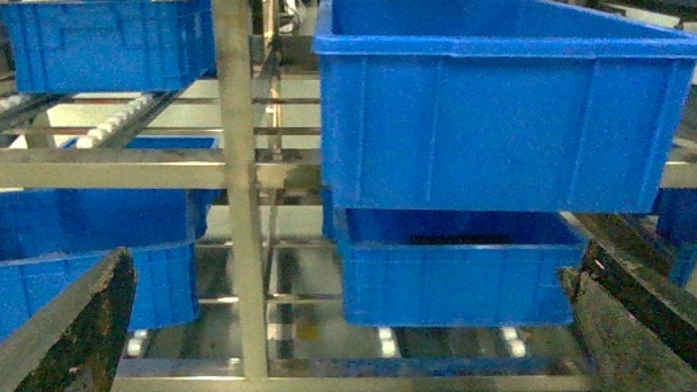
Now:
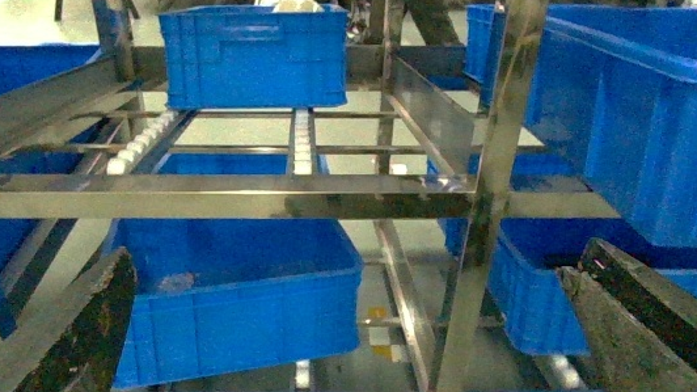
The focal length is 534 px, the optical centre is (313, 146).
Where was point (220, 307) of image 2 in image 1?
[48, 277]
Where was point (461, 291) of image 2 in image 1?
[240, 259]
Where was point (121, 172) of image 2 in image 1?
out of view
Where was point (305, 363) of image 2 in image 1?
[143, 333]
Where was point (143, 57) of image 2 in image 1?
hidden
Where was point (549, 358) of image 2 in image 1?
[376, 329]
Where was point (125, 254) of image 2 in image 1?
on the gripper
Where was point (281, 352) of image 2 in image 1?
hidden
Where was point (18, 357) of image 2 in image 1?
on the gripper
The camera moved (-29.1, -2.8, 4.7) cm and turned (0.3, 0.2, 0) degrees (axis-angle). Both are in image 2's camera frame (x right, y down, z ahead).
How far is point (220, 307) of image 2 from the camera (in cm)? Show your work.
Same point in image 1: (48, 277)
Lens distortion: small
Corrected for the turn = (48, 277) rotated by (-0.3, -0.2, 0) degrees = (45, 280)
Disparity in x = 45 - 220 = -175 px
Pixels from centre = 45 - 313 = -268 px
Depth = (focal length · move right - pixels from centre · move ahead) / disparity = (534 · (-29.1) - (-268) · 4.7) / (-175) = (-15539.4 - (-1259.6)) / (-175) = -14279.8 / (-175) = 81.6 cm
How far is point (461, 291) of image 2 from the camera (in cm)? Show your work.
Same point in image 1: (240, 259)
Lens distortion: small
Corrected for the turn = (240, 259) rotated by (-0.3, -0.2, 0) degrees = (238, 262)
Disparity in x = 238 - 461 = -223 px
Pixels from centre = 238 - 313 = -75 px
Depth = (focal length · move right - pixels from centre · move ahead) / disparity = (534 · (-29.1) - (-75) · 4.7) / (-223) = (-15539.4 - (-352.5)) / (-223) = -15186.9 / (-223) = 68.1 cm
